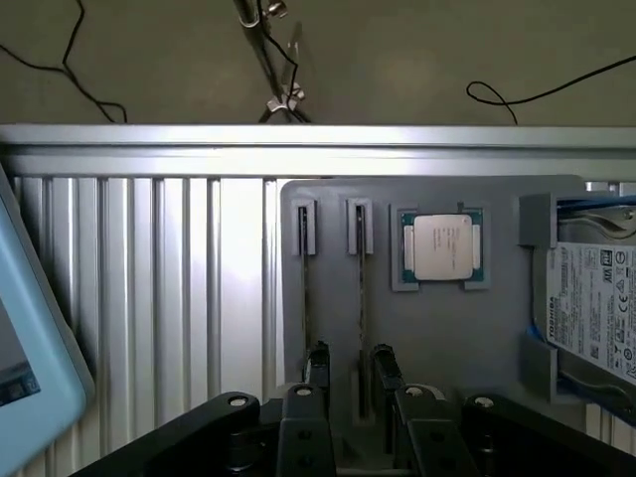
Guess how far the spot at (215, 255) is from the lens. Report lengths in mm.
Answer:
Roughly 275 millimeters.
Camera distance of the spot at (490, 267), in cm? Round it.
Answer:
I'd say 26 centimeters.
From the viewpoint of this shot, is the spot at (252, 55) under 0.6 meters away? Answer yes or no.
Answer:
no
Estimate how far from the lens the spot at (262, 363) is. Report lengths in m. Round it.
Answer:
The spot at (262, 363) sits about 0.28 meters away.
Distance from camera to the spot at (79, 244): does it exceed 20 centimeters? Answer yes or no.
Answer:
yes
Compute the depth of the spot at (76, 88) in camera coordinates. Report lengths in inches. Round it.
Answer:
I'd estimate 44 inches.
